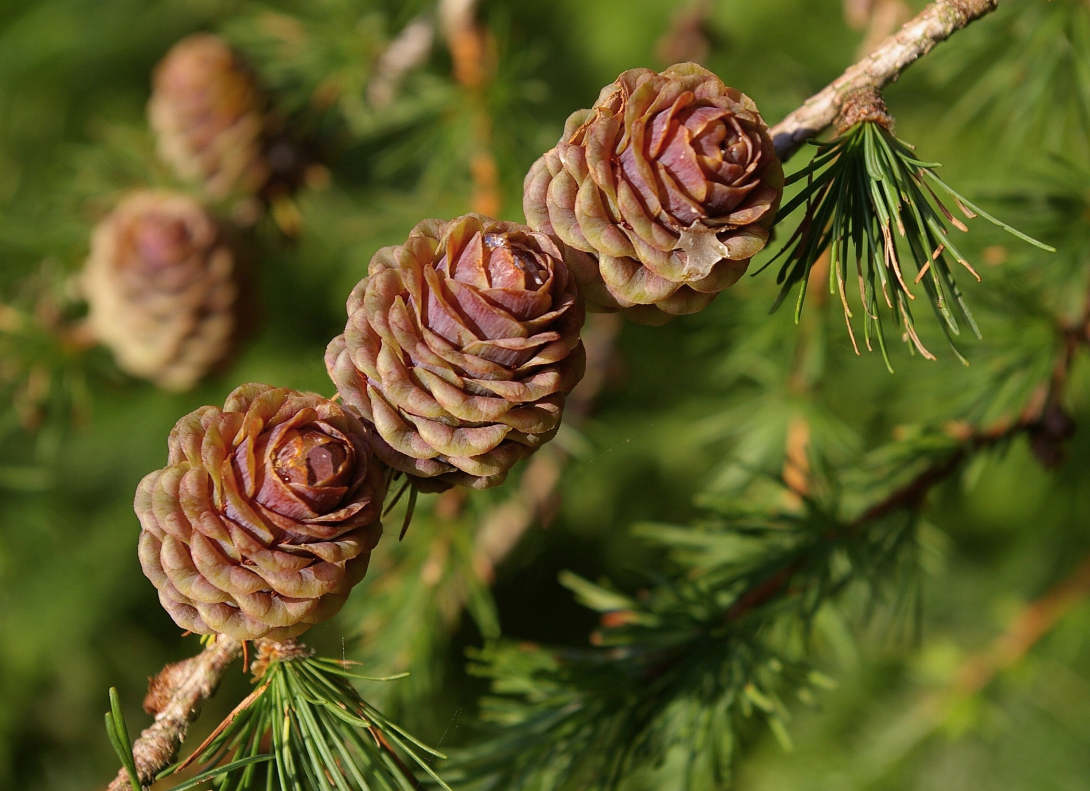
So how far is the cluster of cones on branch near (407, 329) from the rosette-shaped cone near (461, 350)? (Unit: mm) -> 6 mm
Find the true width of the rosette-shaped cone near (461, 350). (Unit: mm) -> 23 mm
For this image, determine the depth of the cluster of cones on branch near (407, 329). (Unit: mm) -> 118 mm
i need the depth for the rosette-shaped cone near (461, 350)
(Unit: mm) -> 117 mm
